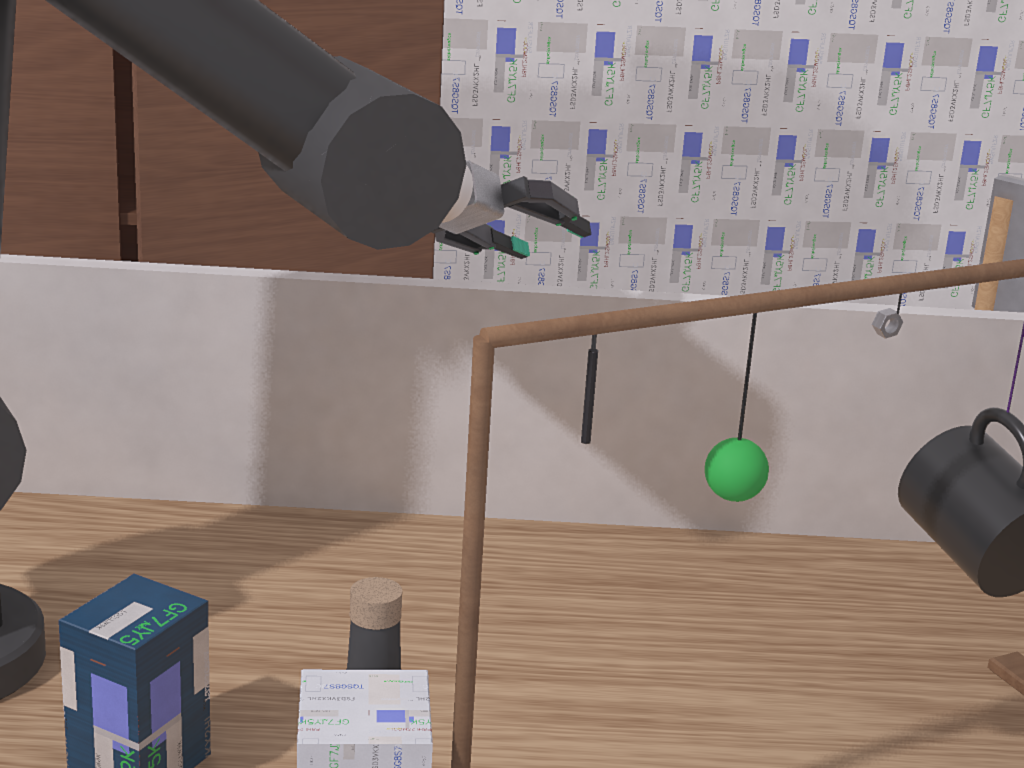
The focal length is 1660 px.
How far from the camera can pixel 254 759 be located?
118.2 centimetres

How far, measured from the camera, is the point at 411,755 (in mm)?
876

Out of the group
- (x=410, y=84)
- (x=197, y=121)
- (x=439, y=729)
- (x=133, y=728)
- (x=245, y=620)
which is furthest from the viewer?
(x=410, y=84)

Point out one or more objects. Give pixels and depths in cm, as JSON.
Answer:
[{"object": "box", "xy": [136, 678], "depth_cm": 108.1}]

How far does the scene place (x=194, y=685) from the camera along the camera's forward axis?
3.751ft

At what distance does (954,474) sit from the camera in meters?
1.14

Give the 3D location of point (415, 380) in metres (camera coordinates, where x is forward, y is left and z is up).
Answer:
(1.486, 0.086, 0.003)

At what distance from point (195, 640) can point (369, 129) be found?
0.37m

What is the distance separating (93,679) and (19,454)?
17.6 centimetres

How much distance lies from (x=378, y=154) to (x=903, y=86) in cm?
258.4

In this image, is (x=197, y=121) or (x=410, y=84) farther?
(x=410, y=84)

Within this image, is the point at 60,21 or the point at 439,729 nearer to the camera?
the point at 439,729

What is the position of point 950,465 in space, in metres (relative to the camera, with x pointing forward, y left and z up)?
(1.142, -0.302, -0.056)

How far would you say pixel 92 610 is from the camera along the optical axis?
1112 millimetres

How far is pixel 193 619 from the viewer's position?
1.12m

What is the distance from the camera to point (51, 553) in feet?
4.70

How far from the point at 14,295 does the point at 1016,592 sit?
0.87 metres

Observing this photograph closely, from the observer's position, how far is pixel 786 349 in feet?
4.83
